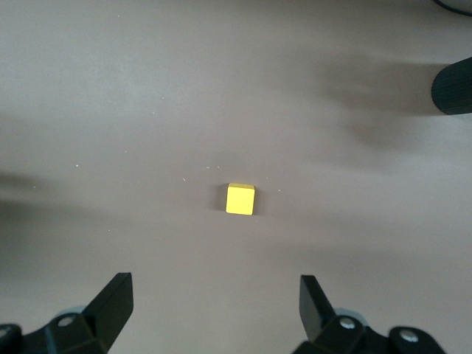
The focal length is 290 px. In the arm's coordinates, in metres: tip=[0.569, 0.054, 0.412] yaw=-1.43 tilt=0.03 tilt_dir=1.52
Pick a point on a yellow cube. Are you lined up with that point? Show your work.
Yellow cube: pixel (240, 202)
Spot straight below the gripper: (235, 188)
Error right in the image: about 0.009 m
Error up in the image: about -0.028 m
Image right, in the arm's axes = (cos(yaw), sin(yaw)) = (cos(-1.43), sin(-1.43)) = (0.140, -0.990)
Image up, in the arm's axes = (-sin(yaw), cos(yaw)) = (0.990, 0.140)
Move = error right * image right + error up * image up = 0.009 * (0.140, -0.990) + (-0.028) * (0.990, 0.140) = (-0.026, -0.013) m
Goal = tip + move = (0.569, 0.054) + (-0.026, -0.013) = (0.543, 0.041) m
Length of the move = sqrt((-0.026)^2 + (-0.013)^2) = 0.029 m
Lined up (within 0.02 m)? 0.029 >= 0.02, so no
